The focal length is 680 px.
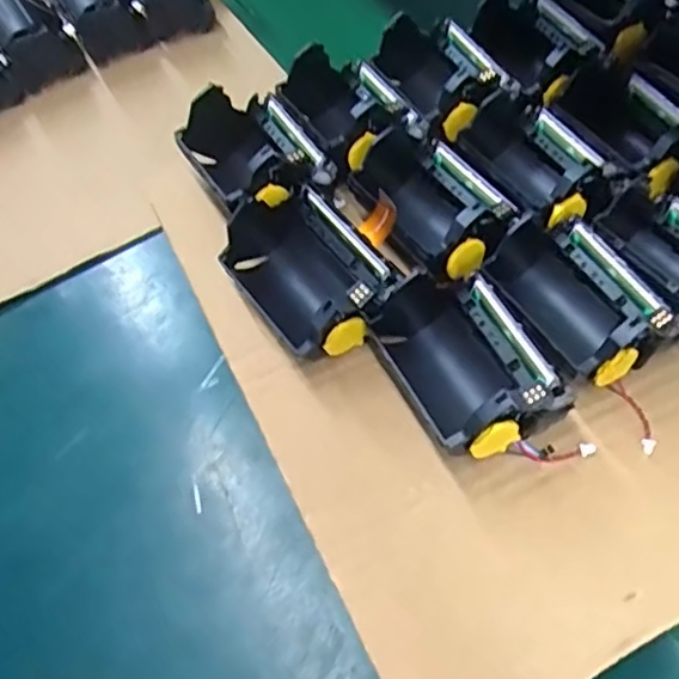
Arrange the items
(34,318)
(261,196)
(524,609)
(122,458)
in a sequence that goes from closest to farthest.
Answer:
(524,609)
(261,196)
(122,458)
(34,318)

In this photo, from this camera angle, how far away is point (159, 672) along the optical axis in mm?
288

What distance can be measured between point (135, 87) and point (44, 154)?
0.253 feet

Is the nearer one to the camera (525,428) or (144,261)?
(525,428)

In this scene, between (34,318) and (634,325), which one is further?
(34,318)

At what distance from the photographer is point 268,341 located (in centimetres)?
29.2

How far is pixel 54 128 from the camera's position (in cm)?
44.6

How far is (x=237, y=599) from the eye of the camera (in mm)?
299

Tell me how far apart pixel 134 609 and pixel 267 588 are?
0.061m

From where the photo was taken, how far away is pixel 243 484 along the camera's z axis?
32.3 centimetres

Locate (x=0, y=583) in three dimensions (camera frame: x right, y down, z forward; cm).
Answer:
(-15.8, 11.4, 31.7)

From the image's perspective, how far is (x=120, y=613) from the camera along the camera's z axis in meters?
0.302

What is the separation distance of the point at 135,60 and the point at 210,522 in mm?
310

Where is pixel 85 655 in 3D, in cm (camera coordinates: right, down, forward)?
(-11.0, 13.7, 29.5)

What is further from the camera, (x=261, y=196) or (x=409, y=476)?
(x=261, y=196)

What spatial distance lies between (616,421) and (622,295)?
5.2 cm

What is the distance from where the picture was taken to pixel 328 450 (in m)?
0.271

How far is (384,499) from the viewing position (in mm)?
260

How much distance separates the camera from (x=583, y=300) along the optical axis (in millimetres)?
292

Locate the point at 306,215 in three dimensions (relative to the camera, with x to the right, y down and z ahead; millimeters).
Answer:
(-15, -55, 300)

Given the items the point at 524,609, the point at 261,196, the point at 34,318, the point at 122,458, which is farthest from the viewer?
the point at 34,318

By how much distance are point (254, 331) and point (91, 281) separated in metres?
0.137

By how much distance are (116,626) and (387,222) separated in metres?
0.214
